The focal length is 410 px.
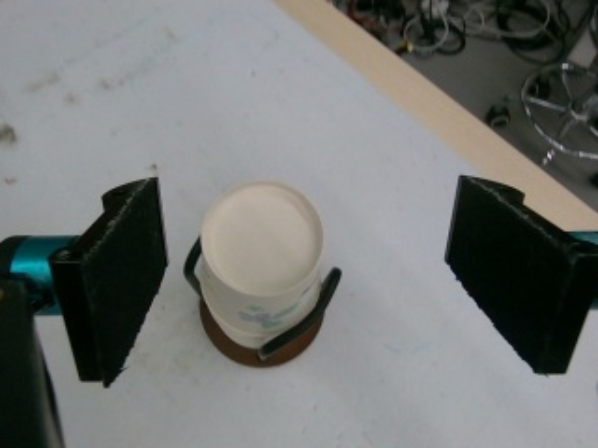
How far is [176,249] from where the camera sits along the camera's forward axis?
1.188 feet

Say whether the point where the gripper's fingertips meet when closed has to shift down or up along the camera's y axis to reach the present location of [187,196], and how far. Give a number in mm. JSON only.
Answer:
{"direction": "up", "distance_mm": 35}

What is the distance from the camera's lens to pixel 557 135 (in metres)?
1.189

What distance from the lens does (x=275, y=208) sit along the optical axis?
190mm

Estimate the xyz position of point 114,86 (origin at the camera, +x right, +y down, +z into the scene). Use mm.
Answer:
(-199, -148, 424)

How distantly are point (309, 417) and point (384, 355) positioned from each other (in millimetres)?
80

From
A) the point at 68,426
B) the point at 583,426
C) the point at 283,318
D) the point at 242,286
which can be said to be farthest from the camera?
the point at 583,426

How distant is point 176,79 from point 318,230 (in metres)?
0.328

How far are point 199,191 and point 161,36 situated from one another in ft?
0.682

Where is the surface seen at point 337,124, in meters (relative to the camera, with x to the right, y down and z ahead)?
(0.040, -0.105, 0.430)

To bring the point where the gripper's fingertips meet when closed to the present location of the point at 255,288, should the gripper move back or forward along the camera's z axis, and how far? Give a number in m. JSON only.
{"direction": "forward", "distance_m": 0.061}

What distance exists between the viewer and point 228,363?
331mm

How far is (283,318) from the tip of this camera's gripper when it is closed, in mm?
102

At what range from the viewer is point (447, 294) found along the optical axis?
1.223 ft

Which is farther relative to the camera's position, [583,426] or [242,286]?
[583,426]

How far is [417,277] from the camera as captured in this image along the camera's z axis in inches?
14.80

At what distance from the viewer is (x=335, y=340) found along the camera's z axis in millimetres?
347

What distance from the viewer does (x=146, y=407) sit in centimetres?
31.1

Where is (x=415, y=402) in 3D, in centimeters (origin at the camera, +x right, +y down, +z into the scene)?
(9.5, 14.6, 33.6)

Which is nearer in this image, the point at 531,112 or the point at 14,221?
the point at 14,221

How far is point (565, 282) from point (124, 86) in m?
0.451

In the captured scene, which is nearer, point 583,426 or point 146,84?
point 583,426

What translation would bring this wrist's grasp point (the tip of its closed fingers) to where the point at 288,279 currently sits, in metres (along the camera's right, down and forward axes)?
(-0.007, 0.016, 0.065)

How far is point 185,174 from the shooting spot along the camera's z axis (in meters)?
0.392

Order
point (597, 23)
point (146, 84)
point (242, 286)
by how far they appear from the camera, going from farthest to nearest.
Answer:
point (597, 23)
point (146, 84)
point (242, 286)

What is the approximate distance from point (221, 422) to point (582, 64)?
1.419m

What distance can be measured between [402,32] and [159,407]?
1.362 m
